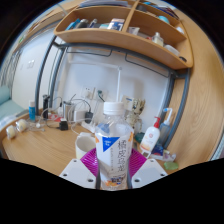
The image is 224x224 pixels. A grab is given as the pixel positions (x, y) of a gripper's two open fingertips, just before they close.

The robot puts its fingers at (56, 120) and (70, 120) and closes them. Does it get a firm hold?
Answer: No

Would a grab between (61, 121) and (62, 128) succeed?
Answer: Yes

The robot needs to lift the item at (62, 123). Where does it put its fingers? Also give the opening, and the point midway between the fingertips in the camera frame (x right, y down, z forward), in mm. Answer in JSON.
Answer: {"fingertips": [[56, 125], [70, 124]], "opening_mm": 85, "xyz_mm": [-260, 71, 409]}

